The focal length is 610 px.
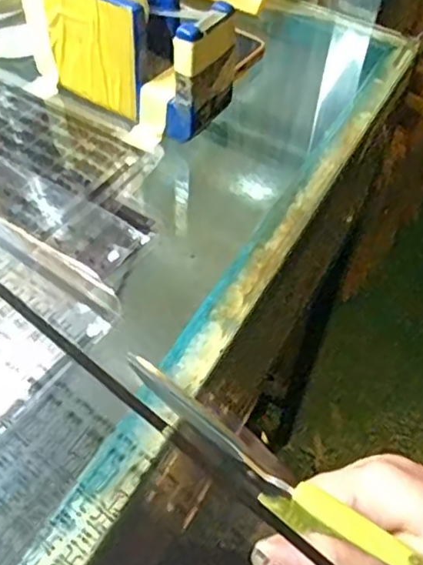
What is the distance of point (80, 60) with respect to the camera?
1.263 feet

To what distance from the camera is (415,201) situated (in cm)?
119.4

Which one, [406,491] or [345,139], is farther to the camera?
[345,139]

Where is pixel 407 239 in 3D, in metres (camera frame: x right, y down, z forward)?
(0.411, -0.092, 1.255)

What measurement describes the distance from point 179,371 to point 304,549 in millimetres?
96

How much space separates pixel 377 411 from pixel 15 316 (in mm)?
975

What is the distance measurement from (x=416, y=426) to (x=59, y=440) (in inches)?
39.31

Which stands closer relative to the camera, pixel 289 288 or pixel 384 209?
pixel 289 288

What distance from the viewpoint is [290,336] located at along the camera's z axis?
997mm

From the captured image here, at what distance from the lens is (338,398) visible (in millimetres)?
1109

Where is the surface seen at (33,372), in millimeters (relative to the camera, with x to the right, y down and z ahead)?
(-71, 36, 251)

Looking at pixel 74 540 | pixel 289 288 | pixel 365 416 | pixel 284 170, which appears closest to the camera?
pixel 74 540

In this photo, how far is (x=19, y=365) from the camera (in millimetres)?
253

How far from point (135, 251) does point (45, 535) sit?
14.4 cm

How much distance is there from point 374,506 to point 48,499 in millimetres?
126

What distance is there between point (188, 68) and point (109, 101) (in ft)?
0.257

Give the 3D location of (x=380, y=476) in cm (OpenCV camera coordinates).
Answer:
(6.9, 7.8, 25.1)

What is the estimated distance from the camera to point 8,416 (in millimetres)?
248

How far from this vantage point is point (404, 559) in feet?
0.735

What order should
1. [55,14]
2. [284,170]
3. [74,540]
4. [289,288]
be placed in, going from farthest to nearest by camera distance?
[289,288] > [284,170] > [55,14] > [74,540]

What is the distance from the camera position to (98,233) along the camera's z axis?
1.096 ft

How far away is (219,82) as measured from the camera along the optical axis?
370 mm

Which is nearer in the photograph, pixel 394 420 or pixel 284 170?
pixel 284 170
